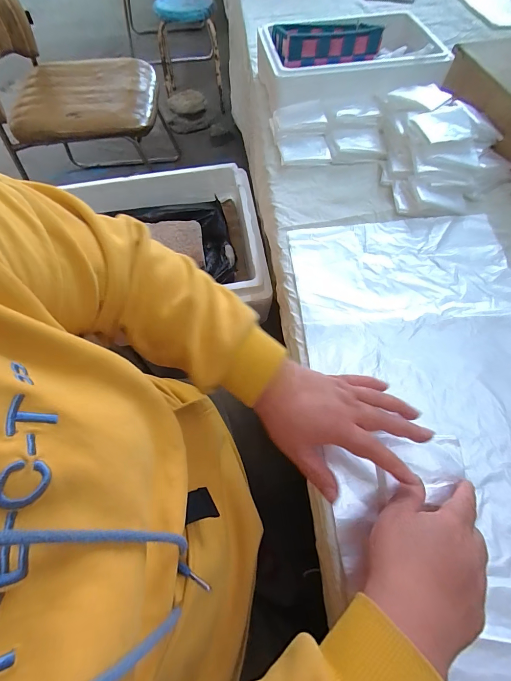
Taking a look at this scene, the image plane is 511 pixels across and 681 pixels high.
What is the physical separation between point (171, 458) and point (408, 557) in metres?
0.20

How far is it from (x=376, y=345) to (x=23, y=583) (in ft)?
1.22

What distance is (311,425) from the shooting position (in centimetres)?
31.3

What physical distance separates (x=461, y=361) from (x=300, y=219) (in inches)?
11.49

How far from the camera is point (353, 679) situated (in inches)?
8.08

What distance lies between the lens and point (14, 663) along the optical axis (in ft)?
0.47

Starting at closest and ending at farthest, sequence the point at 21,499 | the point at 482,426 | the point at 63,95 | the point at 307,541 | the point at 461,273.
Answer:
the point at 21,499 < the point at 482,426 < the point at 461,273 < the point at 307,541 < the point at 63,95

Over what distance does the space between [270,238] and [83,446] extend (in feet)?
1.33

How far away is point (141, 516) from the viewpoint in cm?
21.3

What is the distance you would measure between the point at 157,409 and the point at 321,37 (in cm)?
67.7

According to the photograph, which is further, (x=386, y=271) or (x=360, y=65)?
(x=360, y=65)

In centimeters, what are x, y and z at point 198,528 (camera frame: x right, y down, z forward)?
(-5.2, 17.2, 30.7)

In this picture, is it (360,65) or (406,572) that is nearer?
(406,572)

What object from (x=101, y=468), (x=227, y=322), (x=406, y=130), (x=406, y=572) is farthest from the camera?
(x=406, y=130)

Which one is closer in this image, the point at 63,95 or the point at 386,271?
the point at 386,271

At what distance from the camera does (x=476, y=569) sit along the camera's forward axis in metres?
0.26

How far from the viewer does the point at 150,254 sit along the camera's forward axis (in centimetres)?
30.1

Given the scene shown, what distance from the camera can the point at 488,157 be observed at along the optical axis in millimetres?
504

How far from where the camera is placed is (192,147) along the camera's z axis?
145.9 centimetres

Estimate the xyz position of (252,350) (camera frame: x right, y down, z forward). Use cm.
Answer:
(-0.3, 0.8, 31.2)

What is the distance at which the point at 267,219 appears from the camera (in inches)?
20.72

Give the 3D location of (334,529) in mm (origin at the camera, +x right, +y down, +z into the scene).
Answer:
(76, 180, 322)

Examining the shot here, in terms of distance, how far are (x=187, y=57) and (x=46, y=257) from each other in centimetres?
206.3
